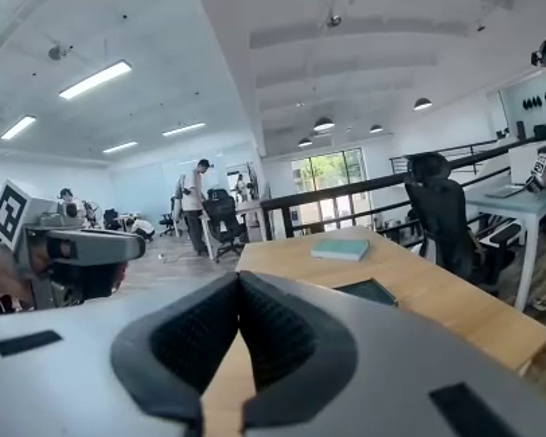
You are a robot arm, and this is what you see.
At what distance from the camera does the spot at (400,274) appear?
a: 0.20 meters b: 0.70 meters c: 0.10 meters d: 0.37 meters
b
At what distance from the camera does the container @ (367,293) appear?
a: 0.55 meters b: 0.25 meters
a
At what distance from the camera does the spot at (198,19) appear?
a: 2.97 meters b: 1.17 meters c: 1.86 meters d: 0.73 meters
c
At what distance from the camera does the teal book @ (339,250) appear?
a: 0.97 meters b: 2.94 meters c: 1.69 meters
a
At what distance from the camera does the spot at (344,155) appear?
a: 6.59 meters b: 3.71 meters
a
At what distance from the camera does the spot at (218,149) appear?
a: 1.53 meters b: 0.81 meters c: 5.37 meters d: 2.86 meters
c
Which is the closer of the two, the spot at (279,75) or the spot at (248,137)?
a: the spot at (279,75) b: the spot at (248,137)
a
